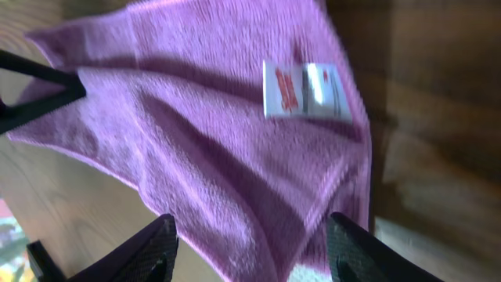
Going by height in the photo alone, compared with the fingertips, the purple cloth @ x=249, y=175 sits higher.
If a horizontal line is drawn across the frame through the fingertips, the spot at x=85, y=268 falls below it.
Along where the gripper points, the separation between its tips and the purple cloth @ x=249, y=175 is 32 millimetres.
